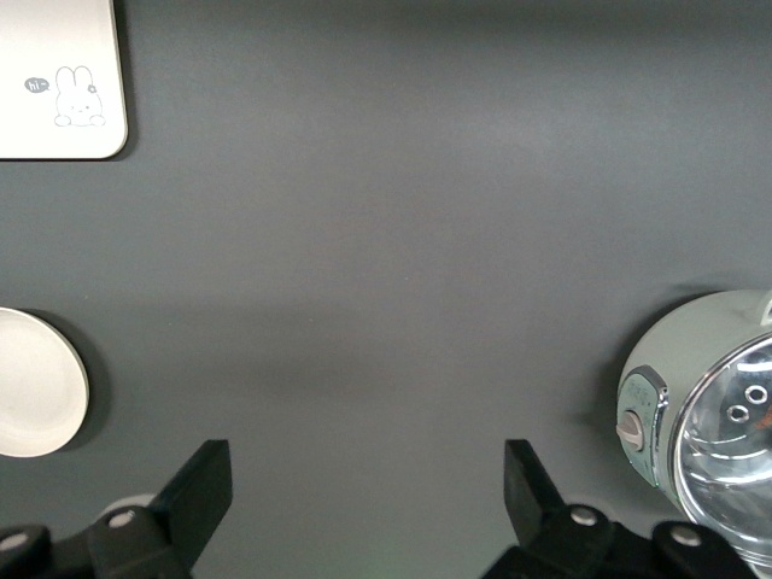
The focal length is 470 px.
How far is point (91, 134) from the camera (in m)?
0.521
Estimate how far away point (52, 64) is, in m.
0.509
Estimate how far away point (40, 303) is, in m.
0.576
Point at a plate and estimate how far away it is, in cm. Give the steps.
Location: (44, 382)
Opposite edges: (44, 322), (44, 454)
Span in the image = 454 - 322 = 132 px
Physical span ≈ 17.4 cm
Depth = focal length × physical span / span in the image = 470 × 17.4 / 132 = 62.0 cm
